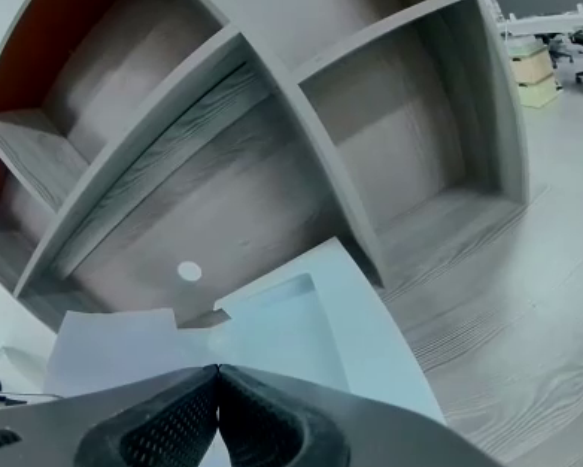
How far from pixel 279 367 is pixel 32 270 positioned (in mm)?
446

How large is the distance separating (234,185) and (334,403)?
32.7cm

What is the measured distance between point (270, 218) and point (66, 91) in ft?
1.351

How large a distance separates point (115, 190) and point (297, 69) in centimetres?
32.2

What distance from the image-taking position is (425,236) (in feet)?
1.125

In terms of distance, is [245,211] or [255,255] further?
[255,255]

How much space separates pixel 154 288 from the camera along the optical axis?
0.419m

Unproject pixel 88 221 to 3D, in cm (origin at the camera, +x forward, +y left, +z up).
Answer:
(30.7, 36.8, 3.3)

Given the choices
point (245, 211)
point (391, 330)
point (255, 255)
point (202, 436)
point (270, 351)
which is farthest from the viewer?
point (255, 255)

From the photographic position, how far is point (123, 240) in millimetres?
354

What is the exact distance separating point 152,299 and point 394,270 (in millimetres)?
482

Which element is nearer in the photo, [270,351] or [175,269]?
[270,351]

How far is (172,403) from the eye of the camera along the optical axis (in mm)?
56

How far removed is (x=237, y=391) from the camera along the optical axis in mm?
79

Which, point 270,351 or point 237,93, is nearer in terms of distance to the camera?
point 237,93

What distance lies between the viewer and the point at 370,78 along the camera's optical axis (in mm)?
305

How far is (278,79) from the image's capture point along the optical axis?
0.182m

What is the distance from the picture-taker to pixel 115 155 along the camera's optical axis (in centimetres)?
19.1

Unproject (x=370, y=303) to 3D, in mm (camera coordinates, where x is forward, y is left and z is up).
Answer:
(242, -88, -73)

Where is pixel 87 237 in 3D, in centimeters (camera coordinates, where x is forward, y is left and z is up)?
(32.4, 39.4, 0.1)

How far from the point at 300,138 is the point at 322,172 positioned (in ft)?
0.201

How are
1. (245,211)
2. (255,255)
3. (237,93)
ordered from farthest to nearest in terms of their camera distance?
(255,255), (245,211), (237,93)

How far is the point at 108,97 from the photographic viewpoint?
0.803 ft
